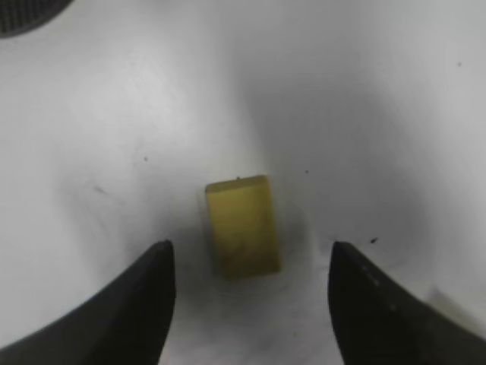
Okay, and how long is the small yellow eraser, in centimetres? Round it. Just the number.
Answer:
4
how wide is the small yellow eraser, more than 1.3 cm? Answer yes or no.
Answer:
Yes
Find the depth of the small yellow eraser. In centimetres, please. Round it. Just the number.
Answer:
13
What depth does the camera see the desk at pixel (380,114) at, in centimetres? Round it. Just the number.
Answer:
14
